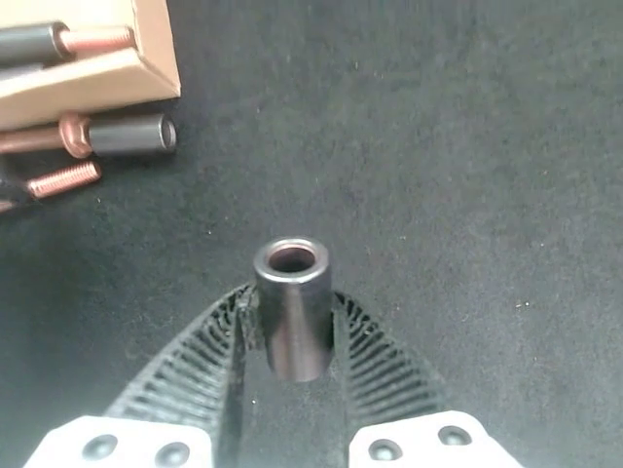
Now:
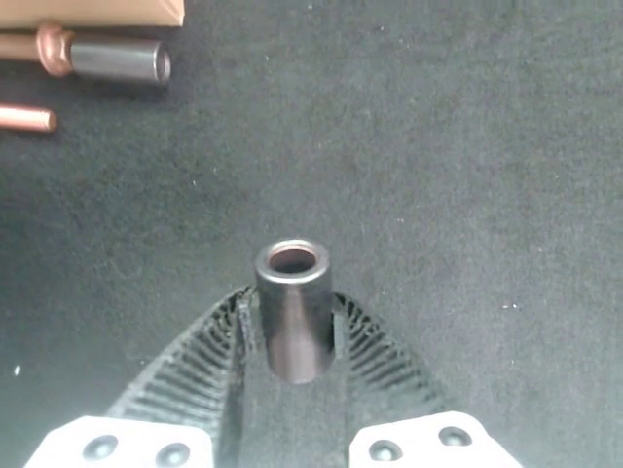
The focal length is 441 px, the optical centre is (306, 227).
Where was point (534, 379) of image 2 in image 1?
[561, 373]
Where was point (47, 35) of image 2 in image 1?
[67, 125]
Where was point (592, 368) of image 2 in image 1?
[617, 353]
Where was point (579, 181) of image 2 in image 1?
[569, 174]
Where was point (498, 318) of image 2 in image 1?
[514, 318]
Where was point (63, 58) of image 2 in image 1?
[84, 142]
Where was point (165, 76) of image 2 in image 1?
[172, 143]
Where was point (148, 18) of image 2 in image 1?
[149, 96]
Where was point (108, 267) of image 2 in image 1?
[144, 319]
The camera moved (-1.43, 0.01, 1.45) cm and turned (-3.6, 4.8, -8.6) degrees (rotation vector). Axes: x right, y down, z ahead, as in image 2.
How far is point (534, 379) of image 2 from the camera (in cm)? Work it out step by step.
In image 1: (561, 373)
Lens distortion: small
With the camera's turn undone = (561, 373) rotated by (3.6, -4.8, 8.6) degrees = (489, 369)
Parallax in x = 489 − 534 = -45 px
Pixels from centre = 489 − 306 = 183 px
Depth = (focal length × move right − pixels from centre × move ahead) / parallax = (441 × (-1.43) − 183 × 1.45) / (-45) = (-630.63 − 265.35) / (-45) = -895.98 / (-45) = 19.9 cm
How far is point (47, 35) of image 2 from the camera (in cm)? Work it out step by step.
In image 1: (67, 125)
Lens distortion: small
With the camera's turn undone = (67, 125) rotated by (3.6, -4.8, 8.6) degrees = (33, 49)
Parallax in x = 33 − 47 = -14 px
Pixels from centre = 33 − 306 = -273 px
Depth = (focal length × move right − pixels from centre × move ahead) / parallax = (441 × (-1.43) − (-273) × 1.45) / (-14) = (-630.63 − (-395.85)) / (-14) = -234.78 / (-14) = 16.8 cm
